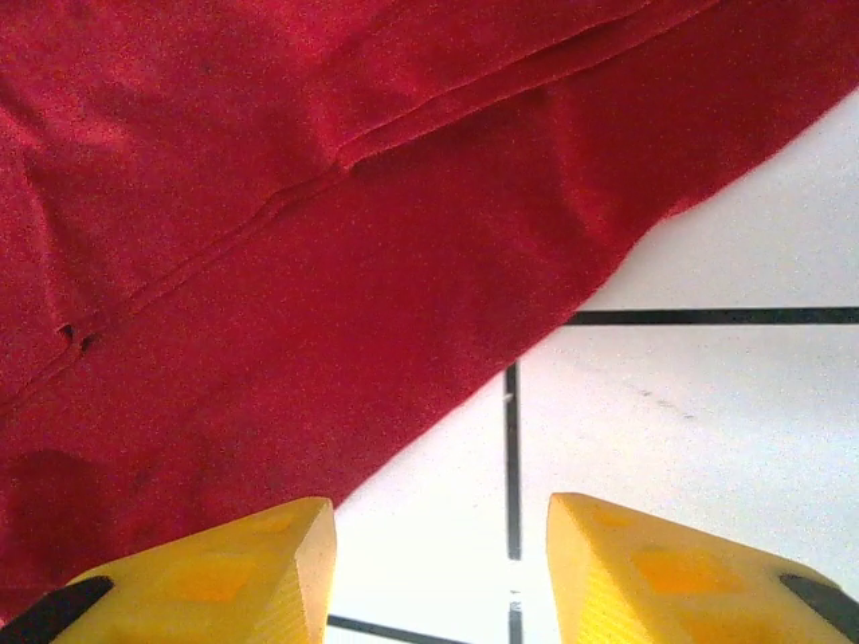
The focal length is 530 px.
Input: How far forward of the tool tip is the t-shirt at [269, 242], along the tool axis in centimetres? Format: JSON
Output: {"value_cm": 9.6}
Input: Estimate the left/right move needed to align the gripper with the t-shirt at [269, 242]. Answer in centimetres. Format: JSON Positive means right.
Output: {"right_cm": -5.4}
